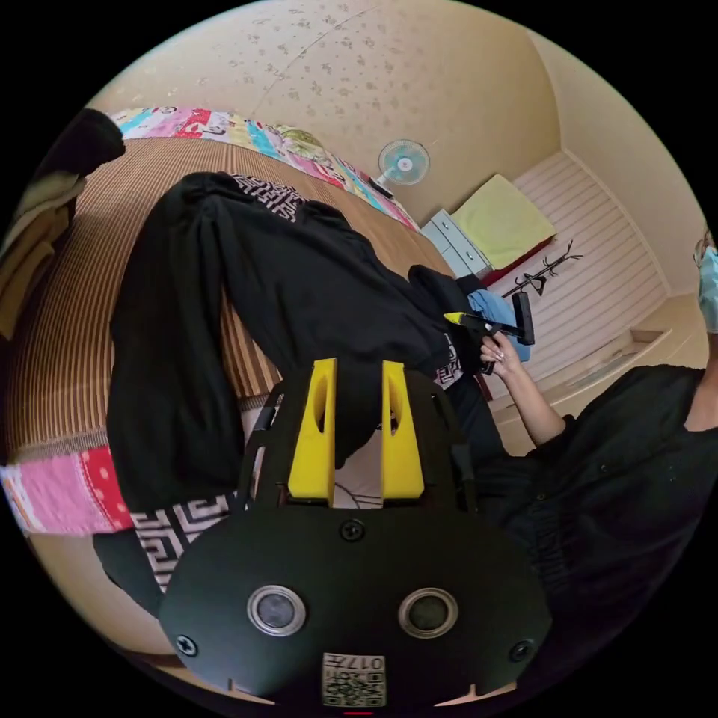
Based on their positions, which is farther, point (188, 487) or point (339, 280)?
point (339, 280)

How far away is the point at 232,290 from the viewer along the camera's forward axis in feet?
0.646

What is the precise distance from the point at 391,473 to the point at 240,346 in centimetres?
19.1

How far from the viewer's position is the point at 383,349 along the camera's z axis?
1.075 ft

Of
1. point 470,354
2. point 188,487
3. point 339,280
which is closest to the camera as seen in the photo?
point 188,487

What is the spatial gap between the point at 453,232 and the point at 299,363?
2406 millimetres

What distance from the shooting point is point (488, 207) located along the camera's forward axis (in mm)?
1642

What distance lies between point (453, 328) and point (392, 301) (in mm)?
240

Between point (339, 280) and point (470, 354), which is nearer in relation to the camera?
point (339, 280)

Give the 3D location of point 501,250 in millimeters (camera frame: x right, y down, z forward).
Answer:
(1442, -1210, 1716)

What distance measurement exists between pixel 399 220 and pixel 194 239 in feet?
3.883

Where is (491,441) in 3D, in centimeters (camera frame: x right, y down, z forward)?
(36.7, 21.1, 51.3)

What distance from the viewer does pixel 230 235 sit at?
0.670 ft

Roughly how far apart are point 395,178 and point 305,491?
68.31 inches

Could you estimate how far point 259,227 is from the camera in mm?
252

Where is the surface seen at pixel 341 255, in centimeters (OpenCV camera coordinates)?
(-3.8, -20.1, 35.0)

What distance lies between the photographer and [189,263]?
6.26 inches

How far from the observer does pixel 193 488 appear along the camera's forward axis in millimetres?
116

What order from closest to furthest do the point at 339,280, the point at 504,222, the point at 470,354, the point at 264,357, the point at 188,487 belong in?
the point at 188,487
the point at 264,357
the point at 339,280
the point at 470,354
the point at 504,222

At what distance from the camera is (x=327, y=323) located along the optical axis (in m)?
0.284

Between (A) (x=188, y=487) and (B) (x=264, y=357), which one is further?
(B) (x=264, y=357)

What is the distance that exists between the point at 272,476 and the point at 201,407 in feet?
0.390

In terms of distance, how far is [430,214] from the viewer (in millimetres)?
1931
